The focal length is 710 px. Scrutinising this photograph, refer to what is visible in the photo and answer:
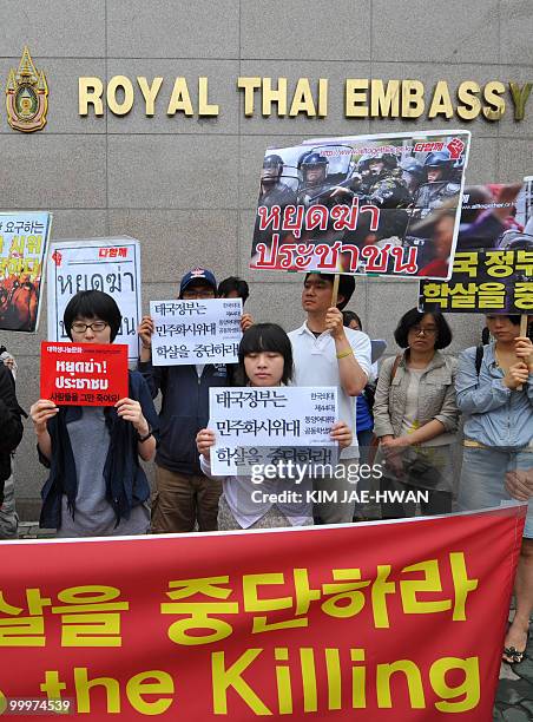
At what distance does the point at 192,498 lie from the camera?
398 centimetres

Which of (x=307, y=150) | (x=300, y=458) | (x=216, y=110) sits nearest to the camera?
(x=300, y=458)

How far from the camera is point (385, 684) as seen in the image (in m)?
2.44

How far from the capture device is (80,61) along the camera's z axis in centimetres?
635

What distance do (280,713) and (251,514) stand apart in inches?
30.0

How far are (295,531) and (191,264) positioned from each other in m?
4.44

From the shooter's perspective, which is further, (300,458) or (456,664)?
(300,458)

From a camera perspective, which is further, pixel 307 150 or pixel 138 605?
pixel 307 150

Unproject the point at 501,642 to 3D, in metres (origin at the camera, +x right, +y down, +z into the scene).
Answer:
(0.82, 0.98, 2.47)

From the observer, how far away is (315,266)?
345cm

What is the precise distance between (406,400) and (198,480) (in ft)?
4.42

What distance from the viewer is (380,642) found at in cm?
245

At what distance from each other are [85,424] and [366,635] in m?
1.39

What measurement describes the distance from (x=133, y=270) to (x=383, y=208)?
1399mm

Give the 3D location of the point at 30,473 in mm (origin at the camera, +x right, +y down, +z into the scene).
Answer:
(-2165, 1031, 6516)

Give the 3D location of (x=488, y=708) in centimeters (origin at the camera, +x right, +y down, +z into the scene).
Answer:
(77, 120, 245)

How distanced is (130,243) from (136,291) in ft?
0.86

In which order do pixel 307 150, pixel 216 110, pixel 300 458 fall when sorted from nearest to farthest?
pixel 300 458 < pixel 307 150 < pixel 216 110

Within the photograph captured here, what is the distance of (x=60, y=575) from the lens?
7.97 ft

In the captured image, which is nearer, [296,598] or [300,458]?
[296,598]

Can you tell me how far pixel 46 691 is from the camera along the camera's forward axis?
7.88ft

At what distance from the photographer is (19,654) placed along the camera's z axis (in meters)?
2.43

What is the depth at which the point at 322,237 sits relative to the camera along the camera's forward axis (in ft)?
11.3
